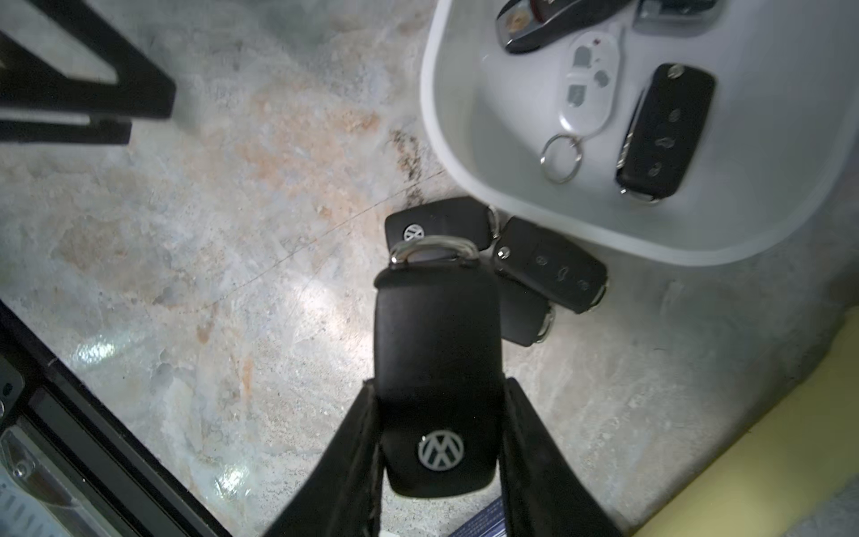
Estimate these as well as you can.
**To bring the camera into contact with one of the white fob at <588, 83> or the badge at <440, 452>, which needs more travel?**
The white fob.

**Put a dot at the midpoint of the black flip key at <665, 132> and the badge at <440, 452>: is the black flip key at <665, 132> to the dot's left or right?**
Right.

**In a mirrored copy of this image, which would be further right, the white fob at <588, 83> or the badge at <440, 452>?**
The badge.

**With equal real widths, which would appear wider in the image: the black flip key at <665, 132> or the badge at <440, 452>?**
The badge.

